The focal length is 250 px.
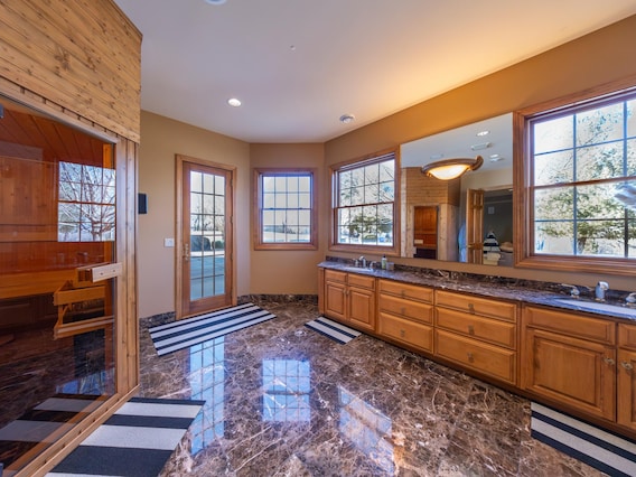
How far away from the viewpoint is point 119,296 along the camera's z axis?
1.85m

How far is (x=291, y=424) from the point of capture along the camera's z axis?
1.78 metres

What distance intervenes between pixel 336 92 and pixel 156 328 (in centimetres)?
392

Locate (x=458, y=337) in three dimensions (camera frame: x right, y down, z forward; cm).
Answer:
(135, 96, 252)

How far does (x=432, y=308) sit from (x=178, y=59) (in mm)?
3564

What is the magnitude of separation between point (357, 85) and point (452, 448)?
335cm

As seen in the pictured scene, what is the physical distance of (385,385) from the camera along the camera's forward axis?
231cm

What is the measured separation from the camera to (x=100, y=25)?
1.65 metres

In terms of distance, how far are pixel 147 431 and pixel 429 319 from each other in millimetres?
2621

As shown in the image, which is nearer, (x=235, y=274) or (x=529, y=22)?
(x=529, y=22)

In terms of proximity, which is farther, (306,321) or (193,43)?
(306,321)

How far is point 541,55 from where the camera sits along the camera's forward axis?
242cm

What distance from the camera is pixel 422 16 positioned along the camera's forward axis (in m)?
1.97

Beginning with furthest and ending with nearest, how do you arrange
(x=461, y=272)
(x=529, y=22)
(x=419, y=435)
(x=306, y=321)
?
(x=306, y=321) > (x=461, y=272) > (x=529, y=22) > (x=419, y=435)

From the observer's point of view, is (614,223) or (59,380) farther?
(614,223)

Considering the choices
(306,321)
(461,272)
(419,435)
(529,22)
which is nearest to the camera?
(419,435)

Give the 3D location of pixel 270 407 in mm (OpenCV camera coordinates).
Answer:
(-384, 1327, 1960)

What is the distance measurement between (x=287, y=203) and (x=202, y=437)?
3723mm

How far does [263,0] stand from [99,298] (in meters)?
2.56

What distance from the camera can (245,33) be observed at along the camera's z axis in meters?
2.06

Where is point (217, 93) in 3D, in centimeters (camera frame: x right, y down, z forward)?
(-122, -175, 296)

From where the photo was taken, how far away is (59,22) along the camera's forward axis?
54.0 inches

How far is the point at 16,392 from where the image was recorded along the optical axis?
1.59 metres
